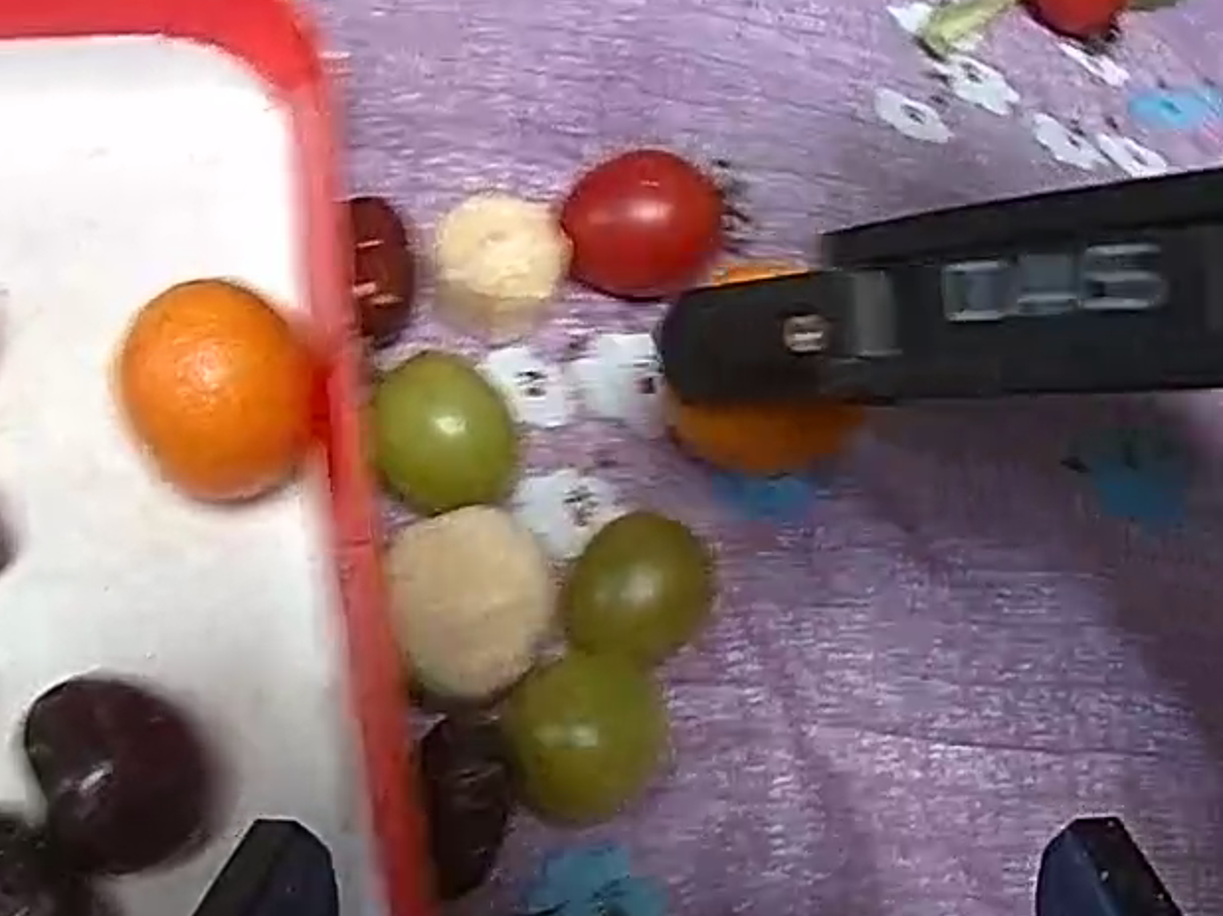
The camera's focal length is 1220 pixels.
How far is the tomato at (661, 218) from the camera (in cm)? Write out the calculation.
True size ≈ 3.0 cm
Endpoints: (571, 244), (721, 202)
Size in the image = √((721 - 571)² + (244 - 202)²) = 156 px
Depth = focal length × true size / size in the image = 1220 × 3.0 / 156 = 23.5 cm
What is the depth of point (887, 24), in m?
0.320
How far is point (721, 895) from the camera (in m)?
0.184
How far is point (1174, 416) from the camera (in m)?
0.261
